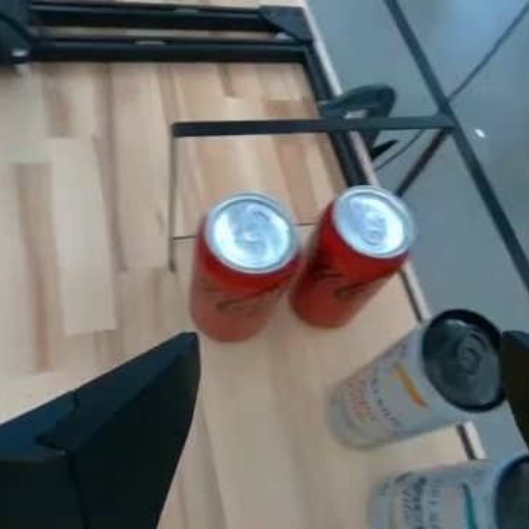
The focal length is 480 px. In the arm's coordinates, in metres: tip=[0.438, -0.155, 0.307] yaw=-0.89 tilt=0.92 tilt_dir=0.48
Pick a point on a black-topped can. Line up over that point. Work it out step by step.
Black-topped can: pixel (426, 384)
Spot straight below the gripper: (230, 479)
Error right in the image ~ 0.078 m
Error up in the image ~ 0.031 m
Image right, in the arm's axes = (cos(yaw), sin(yaw)) = (cos(-0.89), sin(-0.89)) = (0.629, -0.777)
Image up, in the arm's axes = (-sin(yaw), cos(yaw)) = (0.777, 0.629)
Move = error right * image right + error up * image up = 0.078 * (0.629, -0.777) + 0.031 * (0.777, 0.629) = (0.073, -0.041) m
Goal = tip + move = (0.438, -0.155) + (0.073, -0.041) = (0.511, -0.196) m
Length of the move = sqrt(0.073**2 + (-0.041)**2) = 0.084 m
Already lined up (within 0.02 m)? 0.084 >= 0.02, so no
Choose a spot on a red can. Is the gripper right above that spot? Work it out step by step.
Red can: pixel (365, 234)
Spot straight below the gripper: (230, 479)
Error right in the image ~ 0.059 m
Error up in the image ~ 0.131 m
Image right, in the arm's axes = (cos(yaw), sin(yaw)) = (cos(-0.89), sin(-0.89)) = (0.629, -0.777)
Image up, in the arm's axes = (-sin(yaw), cos(yaw)) = (0.777, 0.629)
Move = error right * image right + error up * image up = 0.059 * (0.629, -0.777) + 0.131 * (0.777, 0.629) = (0.139, 0.037) m
Goal = tip + move = (0.438, -0.155) + (0.139, 0.037) = (0.577, -0.118) m
Length of the move = sqrt(0.139**2 + 0.037**2) = 0.144 m
Lined up (within 0.02 m)? 0.144 >= 0.02, so no
